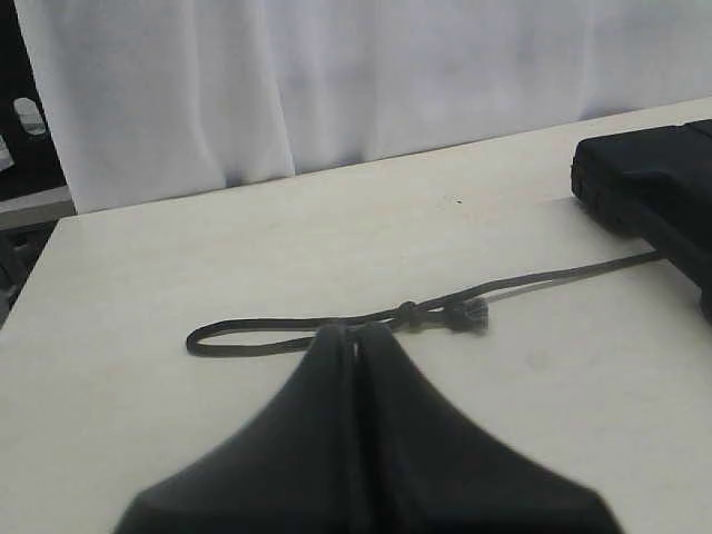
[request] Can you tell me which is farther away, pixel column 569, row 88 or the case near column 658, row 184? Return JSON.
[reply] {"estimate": "pixel column 569, row 88"}
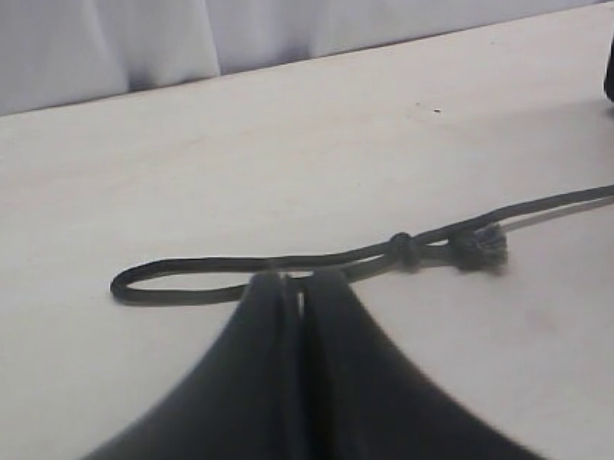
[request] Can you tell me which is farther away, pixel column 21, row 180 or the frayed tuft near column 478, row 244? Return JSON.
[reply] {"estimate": "pixel column 21, row 180"}
